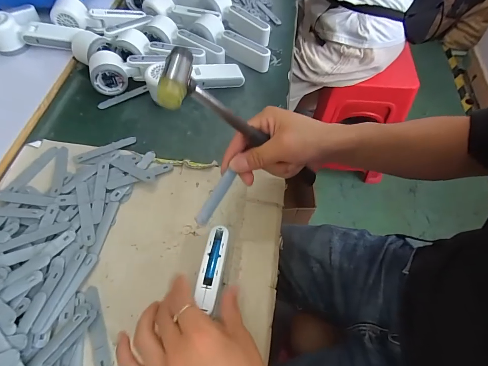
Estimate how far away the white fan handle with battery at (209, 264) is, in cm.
33.1
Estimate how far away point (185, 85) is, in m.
0.310
